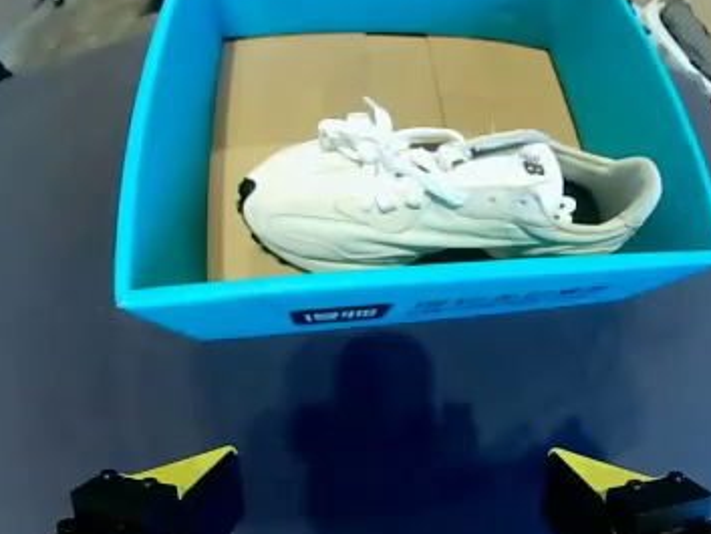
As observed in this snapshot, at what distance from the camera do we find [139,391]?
0.29 metres

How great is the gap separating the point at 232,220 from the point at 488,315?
21.7 cm

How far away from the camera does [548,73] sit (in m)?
0.40

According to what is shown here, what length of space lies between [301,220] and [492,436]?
0.22m

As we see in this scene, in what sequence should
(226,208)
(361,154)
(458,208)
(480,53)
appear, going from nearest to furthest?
1. (458,208)
2. (361,154)
3. (226,208)
4. (480,53)

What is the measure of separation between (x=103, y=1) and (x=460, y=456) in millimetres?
2118

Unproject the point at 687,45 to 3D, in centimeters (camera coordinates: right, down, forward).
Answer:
(109.9, -80.2, 97.0)

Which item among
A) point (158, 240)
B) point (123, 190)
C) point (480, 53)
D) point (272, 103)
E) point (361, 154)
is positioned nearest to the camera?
point (123, 190)

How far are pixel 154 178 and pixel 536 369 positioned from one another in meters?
0.31

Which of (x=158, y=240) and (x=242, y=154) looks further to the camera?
(x=242, y=154)

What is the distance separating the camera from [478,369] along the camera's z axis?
31.5 centimetres

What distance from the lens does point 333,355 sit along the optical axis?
0.31 m

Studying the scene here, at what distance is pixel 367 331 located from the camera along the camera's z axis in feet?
1.04

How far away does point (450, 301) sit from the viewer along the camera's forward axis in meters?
0.24

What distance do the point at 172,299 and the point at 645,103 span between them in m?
0.37

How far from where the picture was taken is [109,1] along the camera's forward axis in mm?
1373

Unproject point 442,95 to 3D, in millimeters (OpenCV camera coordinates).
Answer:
(79, -165, 376)

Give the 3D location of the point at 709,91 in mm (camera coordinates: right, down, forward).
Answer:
(1196, -652, 994)

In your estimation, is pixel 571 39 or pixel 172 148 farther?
pixel 571 39

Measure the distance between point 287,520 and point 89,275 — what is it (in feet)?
0.84

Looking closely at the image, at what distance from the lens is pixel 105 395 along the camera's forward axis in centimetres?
28.7

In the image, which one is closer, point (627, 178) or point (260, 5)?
point (627, 178)

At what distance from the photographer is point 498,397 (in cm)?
31.0
